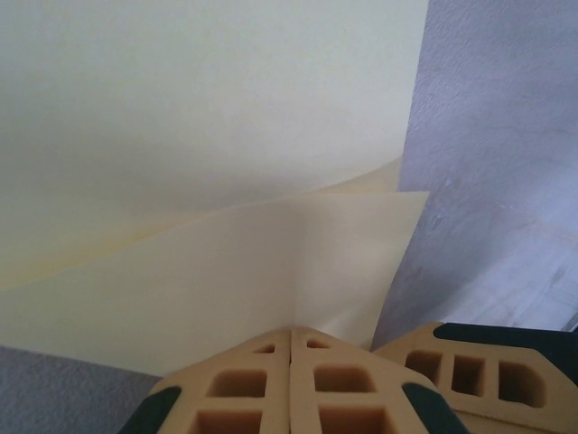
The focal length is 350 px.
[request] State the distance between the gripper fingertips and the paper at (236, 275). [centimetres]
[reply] Distance is 3.2cm.
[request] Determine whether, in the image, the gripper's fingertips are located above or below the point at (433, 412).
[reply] In the image, the gripper's fingertips are above the point at (433, 412).
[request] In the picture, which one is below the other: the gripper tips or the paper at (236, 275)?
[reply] In the picture, the gripper tips are below the paper at (236, 275).
